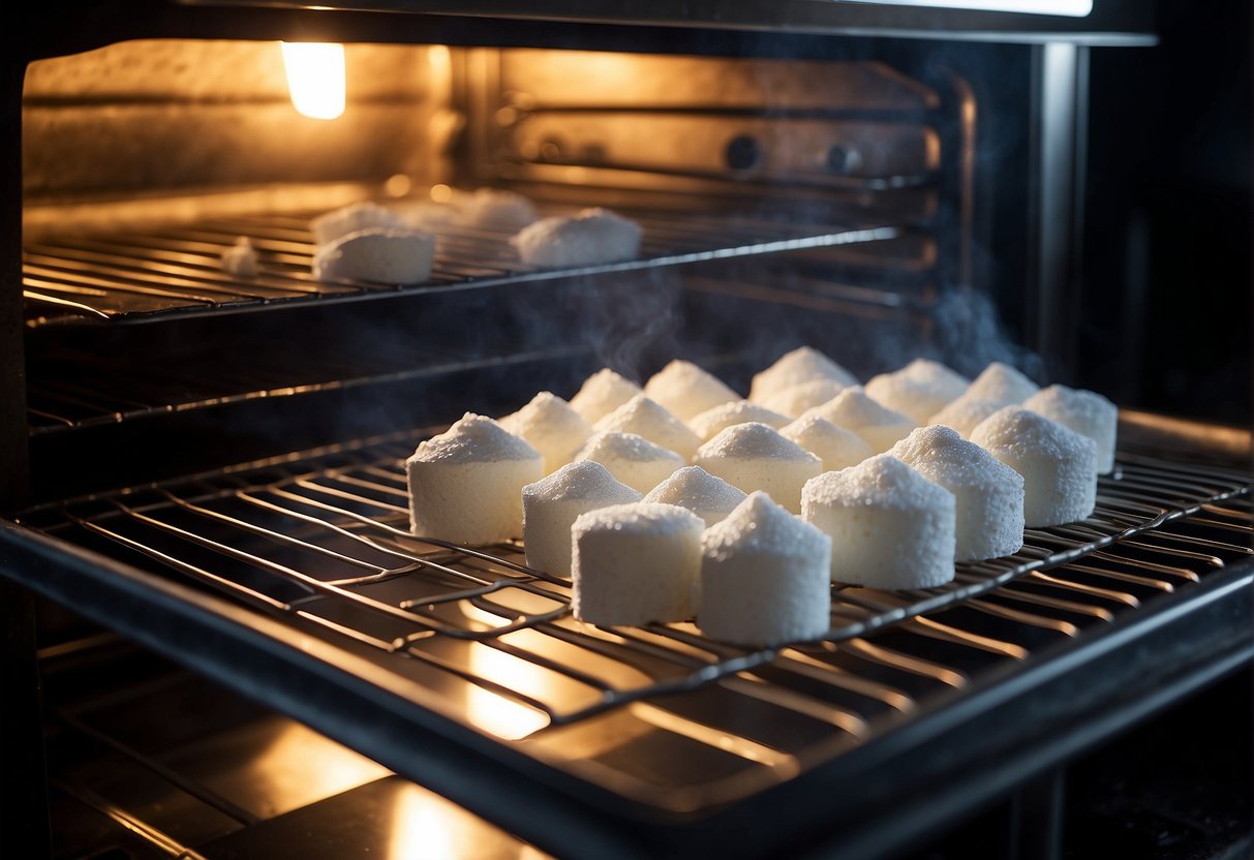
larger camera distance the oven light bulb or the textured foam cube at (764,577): The oven light bulb.
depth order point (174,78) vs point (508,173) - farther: Point (508,173).
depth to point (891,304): 120.5 cm.
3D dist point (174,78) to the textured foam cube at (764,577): 54.7 cm.
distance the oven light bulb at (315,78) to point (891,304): 36.2 cm.
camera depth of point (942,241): 118.2 cm.
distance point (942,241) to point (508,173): 32.6 cm.
